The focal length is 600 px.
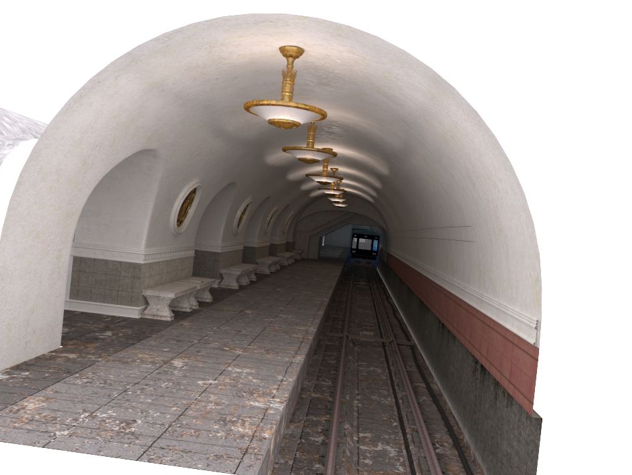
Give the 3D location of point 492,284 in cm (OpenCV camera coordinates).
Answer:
(234, 62, 797)

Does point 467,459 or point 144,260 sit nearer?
point 467,459

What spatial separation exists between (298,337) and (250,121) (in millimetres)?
4007

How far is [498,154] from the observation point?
609 centimetres

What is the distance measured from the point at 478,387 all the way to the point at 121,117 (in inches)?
242

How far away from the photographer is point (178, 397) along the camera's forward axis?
6222 millimetres

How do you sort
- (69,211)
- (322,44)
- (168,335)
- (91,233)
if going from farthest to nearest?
(91,233)
(168,335)
(69,211)
(322,44)

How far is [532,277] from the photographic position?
6.13 m

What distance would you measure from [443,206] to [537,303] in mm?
5154

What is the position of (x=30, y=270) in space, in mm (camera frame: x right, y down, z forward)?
(-3325, 381, 6904)

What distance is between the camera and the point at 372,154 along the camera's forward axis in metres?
14.1

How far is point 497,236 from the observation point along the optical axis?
24.4ft

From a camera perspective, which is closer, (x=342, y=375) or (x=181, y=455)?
(x=181, y=455)

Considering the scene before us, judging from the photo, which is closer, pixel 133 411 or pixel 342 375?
pixel 133 411

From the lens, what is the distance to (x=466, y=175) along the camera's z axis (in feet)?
26.1

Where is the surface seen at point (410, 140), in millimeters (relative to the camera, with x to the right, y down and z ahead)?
(1530, -1575, 9692)

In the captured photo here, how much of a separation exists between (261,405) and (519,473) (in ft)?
9.29

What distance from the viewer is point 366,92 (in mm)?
8423

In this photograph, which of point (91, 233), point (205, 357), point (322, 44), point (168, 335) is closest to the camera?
point (322, 44)

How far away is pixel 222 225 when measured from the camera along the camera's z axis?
16.5 metres

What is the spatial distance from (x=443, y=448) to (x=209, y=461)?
484 centimetres

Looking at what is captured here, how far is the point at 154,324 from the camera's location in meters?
10.1

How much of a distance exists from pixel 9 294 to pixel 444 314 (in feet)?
26.3
